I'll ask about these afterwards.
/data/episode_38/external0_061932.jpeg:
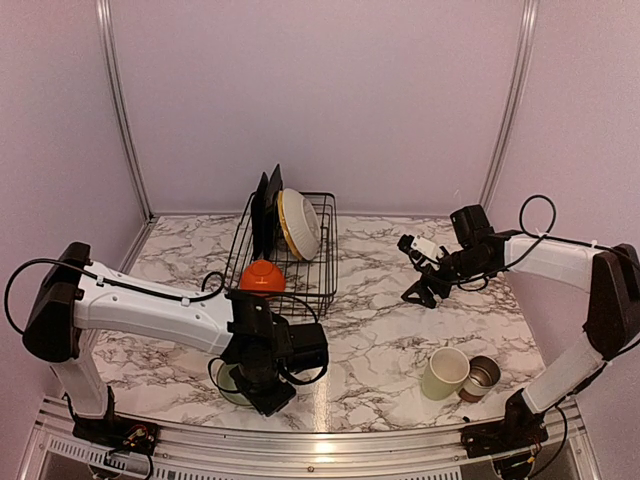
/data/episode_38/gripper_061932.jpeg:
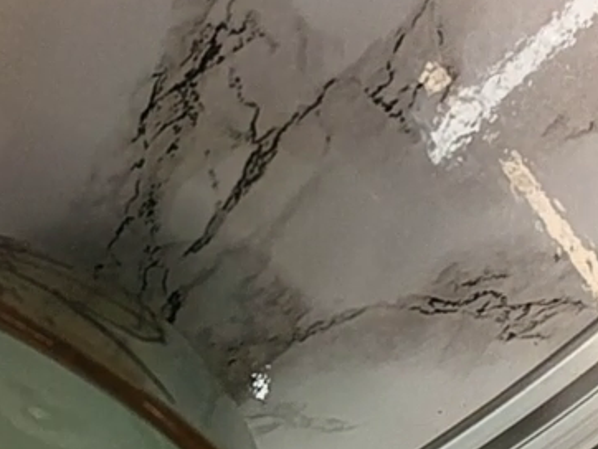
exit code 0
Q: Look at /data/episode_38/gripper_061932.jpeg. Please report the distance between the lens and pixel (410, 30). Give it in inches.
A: ~3.9 inches
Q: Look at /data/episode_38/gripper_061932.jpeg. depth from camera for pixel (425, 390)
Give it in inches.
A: ~5.1 inches
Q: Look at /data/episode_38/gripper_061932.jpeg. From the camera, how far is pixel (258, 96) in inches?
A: ~4.1 inches
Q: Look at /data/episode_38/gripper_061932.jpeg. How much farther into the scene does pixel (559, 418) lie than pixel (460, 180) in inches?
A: ~1.0 inches
